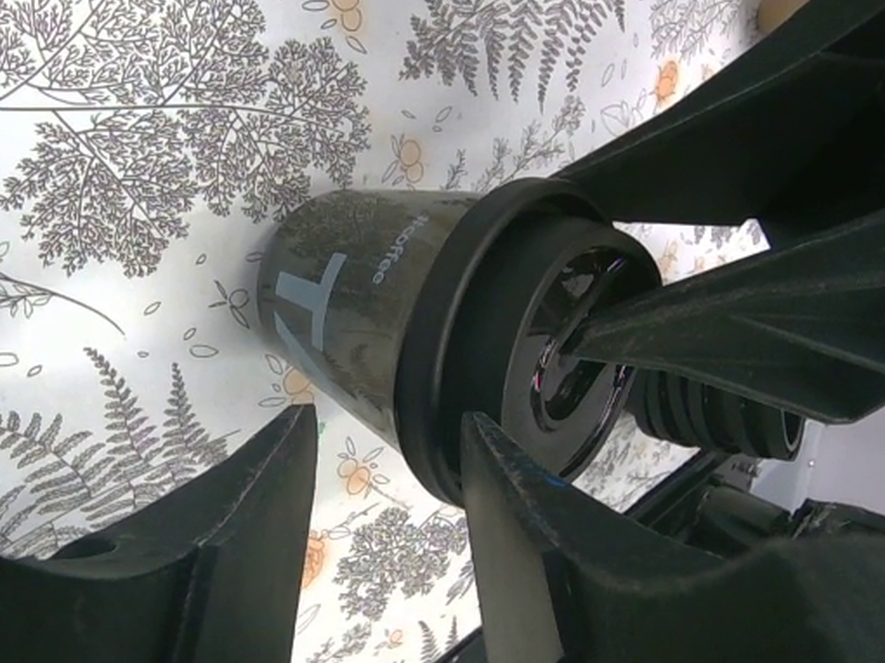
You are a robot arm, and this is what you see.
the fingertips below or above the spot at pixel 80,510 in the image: Above.
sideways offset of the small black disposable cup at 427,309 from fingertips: 0.9 cm right.
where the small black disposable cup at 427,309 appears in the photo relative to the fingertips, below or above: Above.
